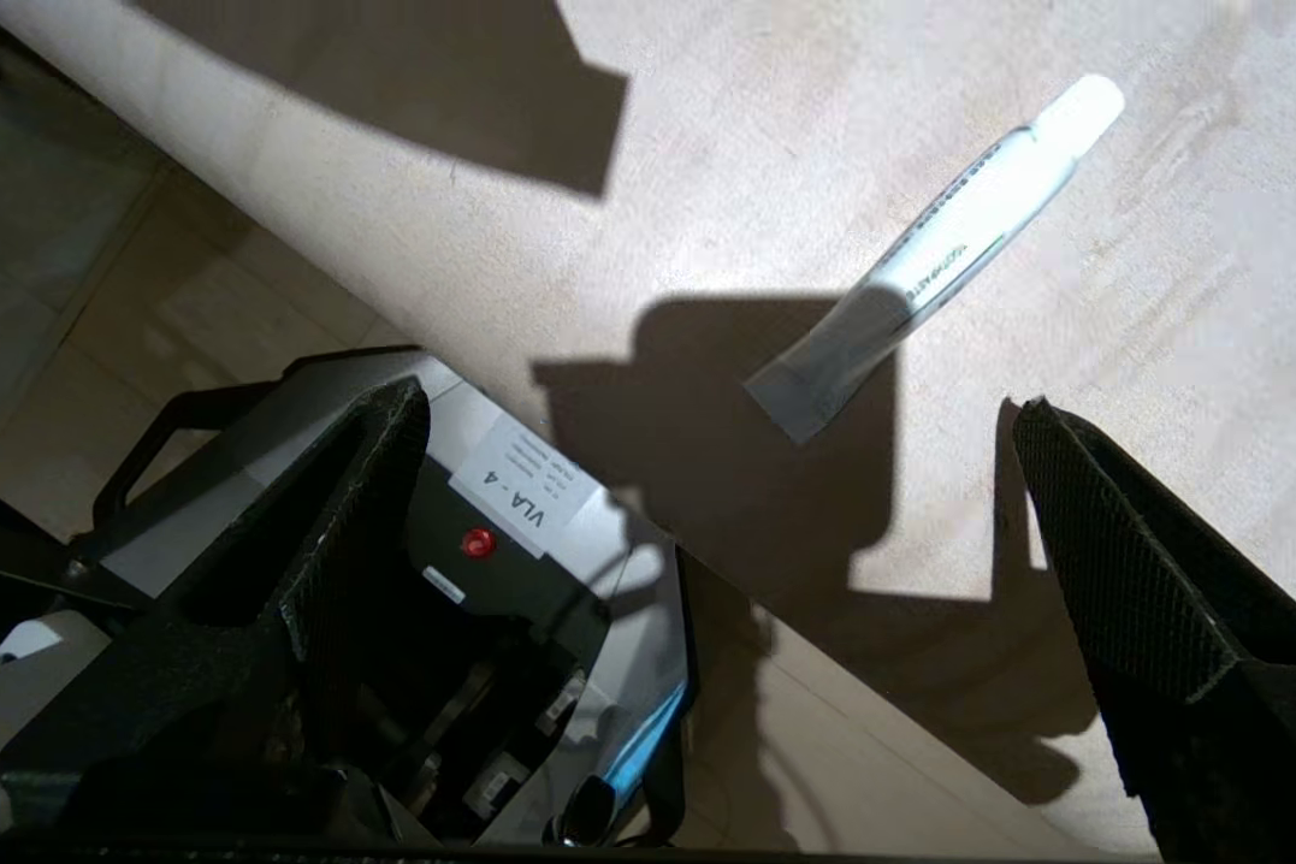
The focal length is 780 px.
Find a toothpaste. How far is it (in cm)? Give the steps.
Pixel: (1017, 176)
Opposite edges: (772, 417), (1113, 85)
Span in pixels = sqrt((1113 - 772)^2 + (417 - 85)^2) = 476 px
Physical span: about 7.5 cm
Distance = focal length * physical span / span in pixels = 780 * 7.5 / 476 = 12.3 cm
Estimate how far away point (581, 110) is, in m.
0.136
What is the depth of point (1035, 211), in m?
0.124
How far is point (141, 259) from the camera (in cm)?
94.9
